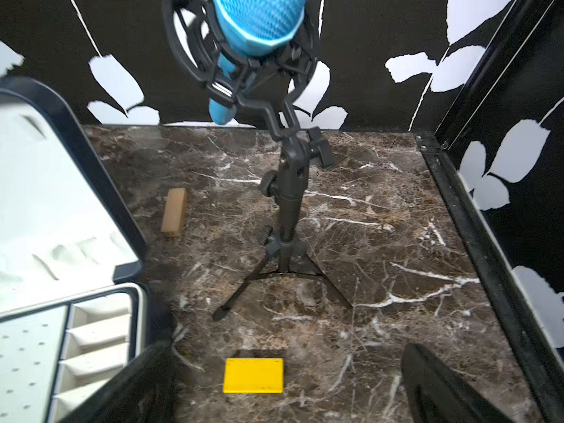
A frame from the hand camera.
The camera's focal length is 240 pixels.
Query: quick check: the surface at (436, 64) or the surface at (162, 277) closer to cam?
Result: the surface at (162, 277)
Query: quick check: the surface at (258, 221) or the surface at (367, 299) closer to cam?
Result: the surface at (367, 299)
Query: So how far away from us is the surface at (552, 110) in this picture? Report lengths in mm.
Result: about 330 millimetres
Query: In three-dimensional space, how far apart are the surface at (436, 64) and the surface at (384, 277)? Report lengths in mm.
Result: about 354 millimetres
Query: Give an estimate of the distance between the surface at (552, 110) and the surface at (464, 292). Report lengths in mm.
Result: about 269 millimetres
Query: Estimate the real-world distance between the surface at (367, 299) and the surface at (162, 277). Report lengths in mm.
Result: about 265 millimetres
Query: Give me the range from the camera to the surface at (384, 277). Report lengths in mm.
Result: about 313 millimetres
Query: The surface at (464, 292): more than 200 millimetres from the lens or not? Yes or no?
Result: yes
